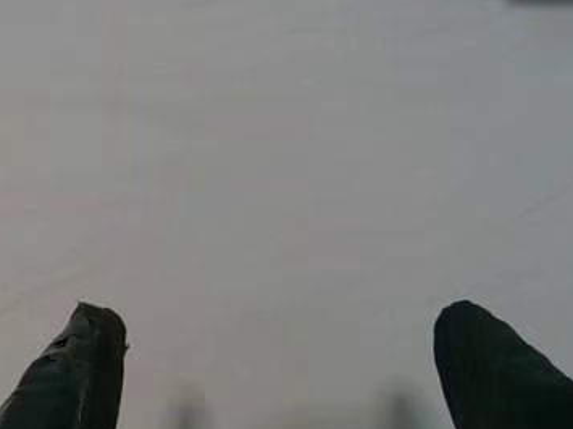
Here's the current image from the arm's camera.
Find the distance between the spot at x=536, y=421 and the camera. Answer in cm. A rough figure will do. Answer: About 8 cm.
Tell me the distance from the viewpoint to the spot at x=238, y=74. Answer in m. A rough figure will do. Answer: About 0.26 m.
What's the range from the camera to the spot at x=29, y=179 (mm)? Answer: About 253 mm.
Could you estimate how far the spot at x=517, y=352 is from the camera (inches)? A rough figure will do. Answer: About 4 in.
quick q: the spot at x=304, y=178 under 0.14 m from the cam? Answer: No.
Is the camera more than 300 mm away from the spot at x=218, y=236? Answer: No.
